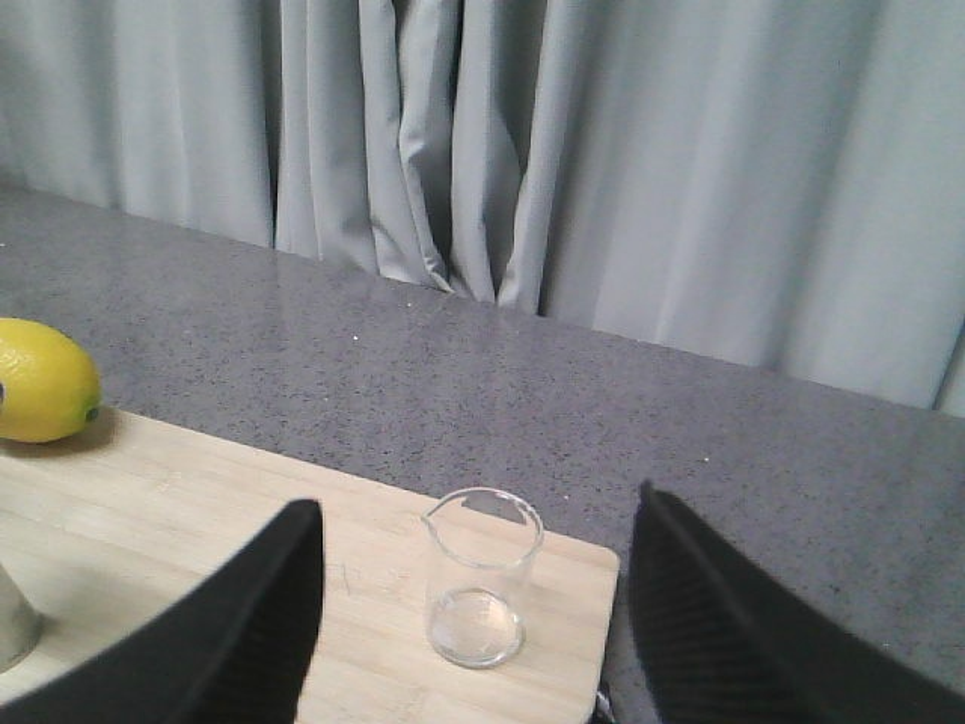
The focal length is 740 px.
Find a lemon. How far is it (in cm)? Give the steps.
Location: (49, 376)
Endpoints: (50, 328), (50, 439)
Apparent span = 439 − 328 = 111 px
Physical span ≈ 6.0 cm
Distance from the camera = focal length × physical span ÷ apparent span = 740 × 6.0 ÷ 111 = 40.0 cm
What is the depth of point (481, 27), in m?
0.594
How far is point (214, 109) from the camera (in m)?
0.724
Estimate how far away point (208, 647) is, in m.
0.073
